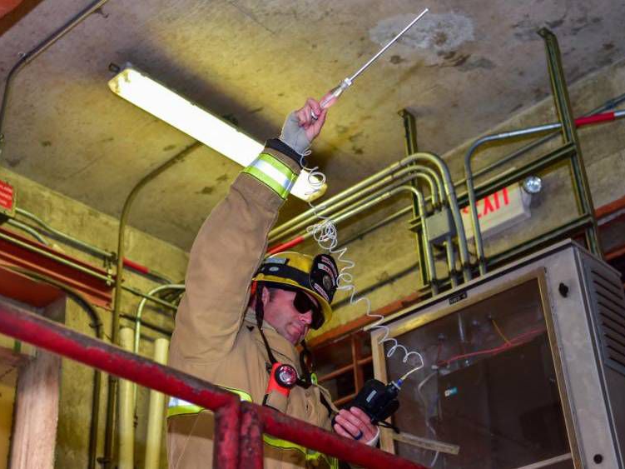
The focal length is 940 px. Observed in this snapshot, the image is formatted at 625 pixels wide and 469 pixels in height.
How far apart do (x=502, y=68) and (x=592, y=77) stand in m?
0.60

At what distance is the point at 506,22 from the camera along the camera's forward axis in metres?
5.51

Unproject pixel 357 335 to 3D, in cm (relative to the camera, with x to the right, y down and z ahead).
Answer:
(31, 69, 644)

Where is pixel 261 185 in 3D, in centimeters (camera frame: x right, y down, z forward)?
(-18, -17, 329)

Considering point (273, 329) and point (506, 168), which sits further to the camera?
point (506, 168)

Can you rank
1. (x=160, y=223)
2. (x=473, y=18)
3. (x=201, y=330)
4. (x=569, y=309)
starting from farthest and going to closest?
1. (x=160, y=223)
2. (x=473, y=18)
3. (x=569, y=309)
4. (x=201, y=330)

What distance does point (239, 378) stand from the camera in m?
3.38

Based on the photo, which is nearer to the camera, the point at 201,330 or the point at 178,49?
the point at 201,330

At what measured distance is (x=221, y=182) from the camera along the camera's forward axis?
6.76 m

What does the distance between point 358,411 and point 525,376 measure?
113 cm

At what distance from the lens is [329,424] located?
380cm

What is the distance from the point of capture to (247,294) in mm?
3319

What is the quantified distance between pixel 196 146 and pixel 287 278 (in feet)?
8.66

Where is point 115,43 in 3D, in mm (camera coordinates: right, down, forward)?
(-1149, -1110, 5490)

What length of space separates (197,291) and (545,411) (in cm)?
187

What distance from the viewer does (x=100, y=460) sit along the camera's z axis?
584 cm

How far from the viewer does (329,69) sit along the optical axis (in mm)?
5796

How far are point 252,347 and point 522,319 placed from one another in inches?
62.4

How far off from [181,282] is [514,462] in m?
3.40

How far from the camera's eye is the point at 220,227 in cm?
323

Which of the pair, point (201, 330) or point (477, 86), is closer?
point (201, 330)

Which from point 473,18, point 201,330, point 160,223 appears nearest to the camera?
point 201,330

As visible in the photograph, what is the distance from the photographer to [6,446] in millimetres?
5749
